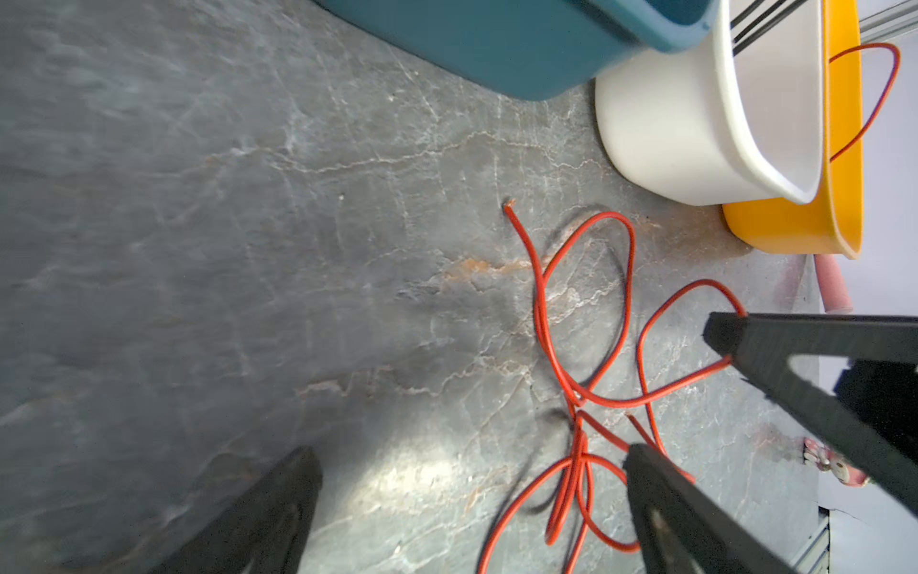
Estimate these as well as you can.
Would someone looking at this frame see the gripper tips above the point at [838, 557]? yes
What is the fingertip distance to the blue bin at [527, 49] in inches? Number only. 4.9
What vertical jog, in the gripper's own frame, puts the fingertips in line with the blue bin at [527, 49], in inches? up 4.1
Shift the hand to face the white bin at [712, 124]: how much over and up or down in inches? right 4.1 and up 3.2
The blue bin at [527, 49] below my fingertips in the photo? no
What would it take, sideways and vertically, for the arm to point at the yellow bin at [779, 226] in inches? right 9.8 and up 0.5
